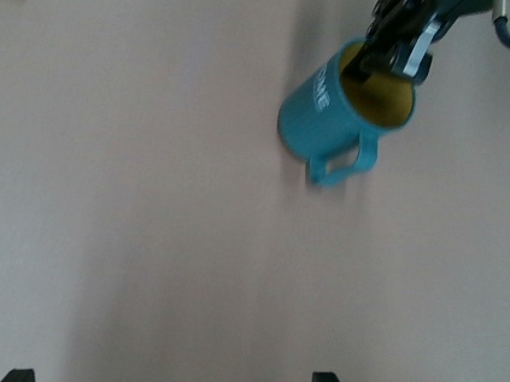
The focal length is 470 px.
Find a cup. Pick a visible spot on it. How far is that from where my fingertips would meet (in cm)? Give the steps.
Where the fingertips would meet: at (175, 379), depth ~ 16.4 cm
Cup: at (334, 116), depth ~ 36.1 cm
Forward = object depth - fingertip depth = 36.1 - 16.4 = 19.7 cm
Right of the fingertips ~ 11.1 cm
Down from the fingertips ~ -12.9 cm
Straight-line distance = sqrt(forward**2 + right**2 + down**2) = sqrt(19.7**2 + 11.1**2 + (-12.9)**2) = 26.0 cm
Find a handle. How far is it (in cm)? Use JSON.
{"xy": [326, 178], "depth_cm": 41.0}
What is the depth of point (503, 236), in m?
0.50
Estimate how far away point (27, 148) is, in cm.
37.3
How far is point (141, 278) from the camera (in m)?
0.38
